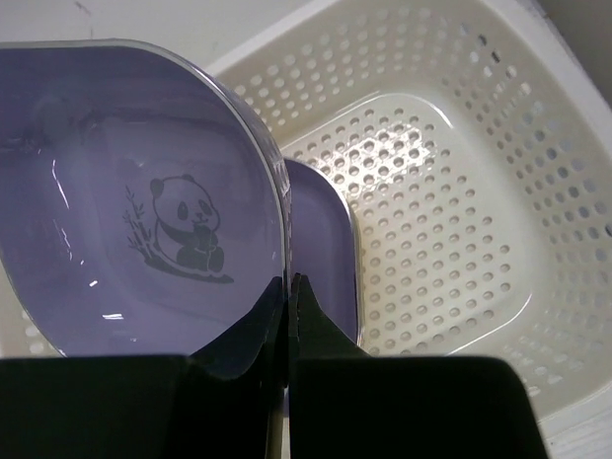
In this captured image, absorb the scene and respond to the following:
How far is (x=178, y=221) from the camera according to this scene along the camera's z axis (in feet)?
0.56

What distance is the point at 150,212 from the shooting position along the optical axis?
0.567 ft

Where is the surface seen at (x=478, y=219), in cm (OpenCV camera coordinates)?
(11.3, -0.6, 25.4)

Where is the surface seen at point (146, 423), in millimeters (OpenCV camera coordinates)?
(-12, 15, 30)

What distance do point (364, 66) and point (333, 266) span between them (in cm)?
13.0

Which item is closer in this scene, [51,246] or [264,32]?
[51,246]

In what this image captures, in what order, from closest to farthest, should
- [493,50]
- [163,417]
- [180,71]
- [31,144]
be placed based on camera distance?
[163,417], [180,71], [31,144], [493,50]

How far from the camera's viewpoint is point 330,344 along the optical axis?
8.2 cm

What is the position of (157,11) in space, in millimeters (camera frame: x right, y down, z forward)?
(-128, -187, 334)

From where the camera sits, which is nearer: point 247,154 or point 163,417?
point 163,417

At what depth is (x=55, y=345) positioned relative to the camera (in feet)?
0.57

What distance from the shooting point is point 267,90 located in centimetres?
24.1

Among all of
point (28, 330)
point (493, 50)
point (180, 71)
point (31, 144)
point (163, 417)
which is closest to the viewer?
point (163, 417)

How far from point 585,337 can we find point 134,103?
237 millimetres

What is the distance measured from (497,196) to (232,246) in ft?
0.59

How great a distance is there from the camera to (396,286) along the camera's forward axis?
0.26m

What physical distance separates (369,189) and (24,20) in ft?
1.20

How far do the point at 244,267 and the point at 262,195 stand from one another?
3.2 centimetres

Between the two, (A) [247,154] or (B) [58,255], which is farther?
(B) [58,255]

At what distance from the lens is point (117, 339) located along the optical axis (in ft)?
0.59

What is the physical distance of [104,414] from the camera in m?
0.03

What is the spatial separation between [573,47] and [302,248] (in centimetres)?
24.8

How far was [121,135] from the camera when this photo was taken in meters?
0.17
